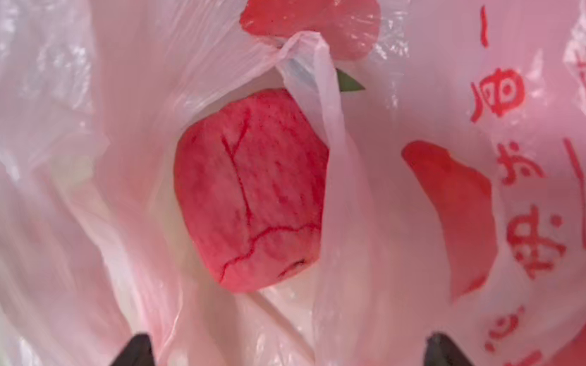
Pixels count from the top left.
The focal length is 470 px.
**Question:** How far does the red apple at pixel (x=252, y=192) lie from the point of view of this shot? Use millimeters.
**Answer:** About 181 mm

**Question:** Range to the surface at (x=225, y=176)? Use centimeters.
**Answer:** About 18.2 cm

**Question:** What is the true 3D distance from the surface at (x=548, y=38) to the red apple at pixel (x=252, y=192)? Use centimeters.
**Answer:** About 10.8 cm

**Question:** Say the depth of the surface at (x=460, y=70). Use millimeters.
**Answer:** About 145 mm

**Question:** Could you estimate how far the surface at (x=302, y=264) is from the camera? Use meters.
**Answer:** About 0.197 m

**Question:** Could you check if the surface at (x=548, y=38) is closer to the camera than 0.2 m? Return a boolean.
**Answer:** True

